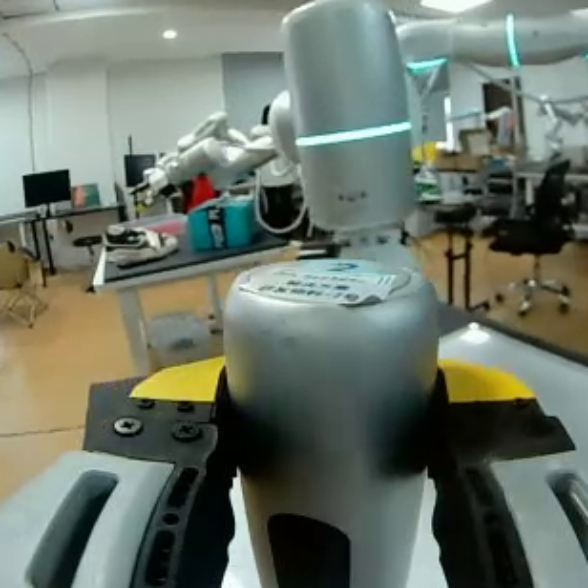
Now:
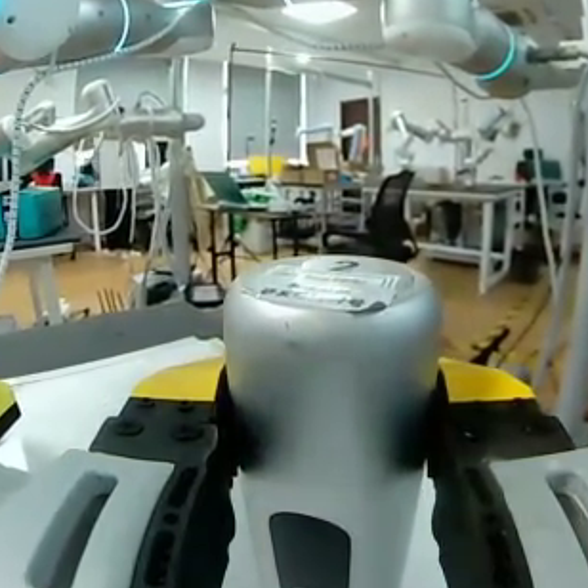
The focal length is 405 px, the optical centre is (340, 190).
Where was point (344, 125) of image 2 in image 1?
[488, 108]
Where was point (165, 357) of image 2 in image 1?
[454, 345]
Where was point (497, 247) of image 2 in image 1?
out of view
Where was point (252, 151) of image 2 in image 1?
hidden
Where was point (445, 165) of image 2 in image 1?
out of view
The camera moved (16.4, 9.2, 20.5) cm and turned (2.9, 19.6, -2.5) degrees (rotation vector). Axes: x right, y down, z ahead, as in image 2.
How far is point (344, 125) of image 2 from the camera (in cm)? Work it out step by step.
Same point in image 1: (488, 108)
Lens distortion: too large to triangulate
Depth ≈ 509.4 cm
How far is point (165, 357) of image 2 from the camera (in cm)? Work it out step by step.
Same point in image 1: (454, 345)
Lens distortion: too large to triangulate
Depth ≈ 40.6 cm
